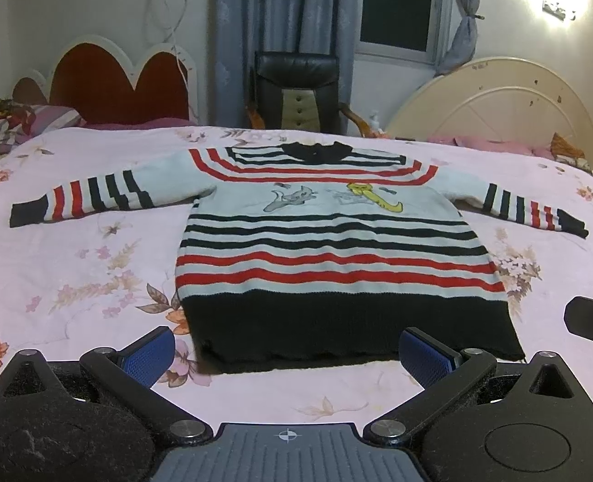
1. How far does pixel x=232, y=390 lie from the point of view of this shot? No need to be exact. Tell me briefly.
11 inches or so.
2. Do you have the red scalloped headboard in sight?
yes
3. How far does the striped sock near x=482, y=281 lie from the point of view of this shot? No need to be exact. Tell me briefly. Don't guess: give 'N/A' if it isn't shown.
N/A
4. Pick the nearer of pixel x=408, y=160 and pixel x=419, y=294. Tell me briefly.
Pixel x=419, y=294, it seems.
